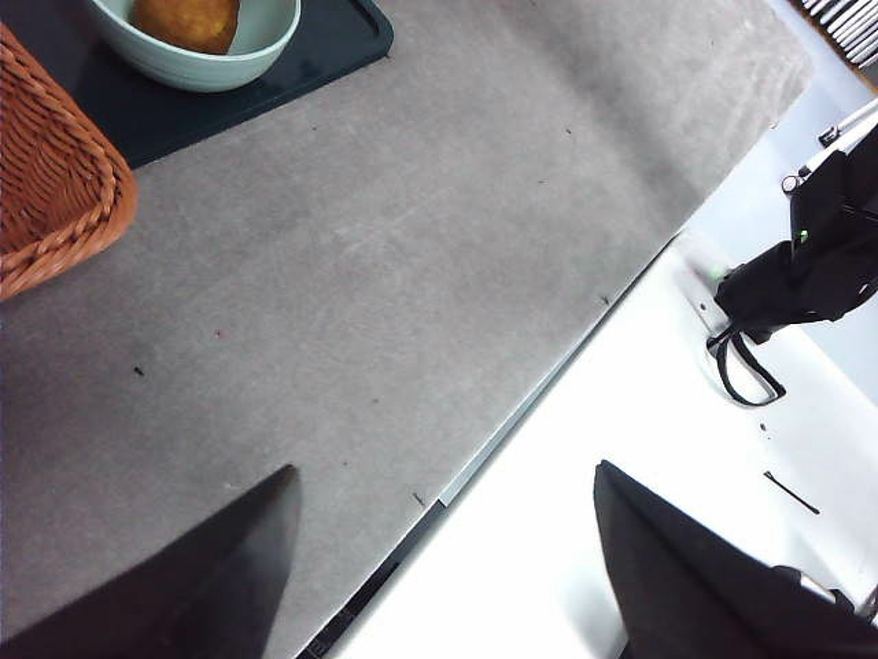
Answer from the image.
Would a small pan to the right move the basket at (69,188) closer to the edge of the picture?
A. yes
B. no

A.

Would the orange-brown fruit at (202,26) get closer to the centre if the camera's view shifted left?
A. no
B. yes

B.

